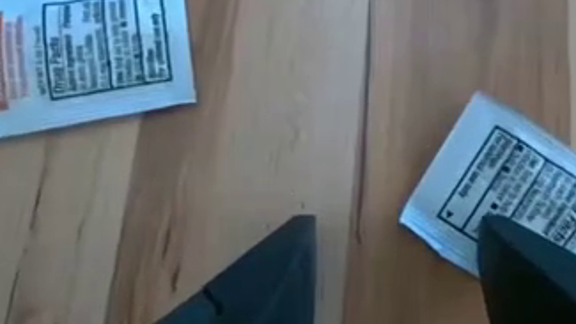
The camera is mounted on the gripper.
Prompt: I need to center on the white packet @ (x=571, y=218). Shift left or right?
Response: Pretty sure it's right.

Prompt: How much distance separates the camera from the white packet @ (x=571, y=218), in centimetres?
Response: The white packet @ (x=571, y=218) sits about 11.3 centimetres away.

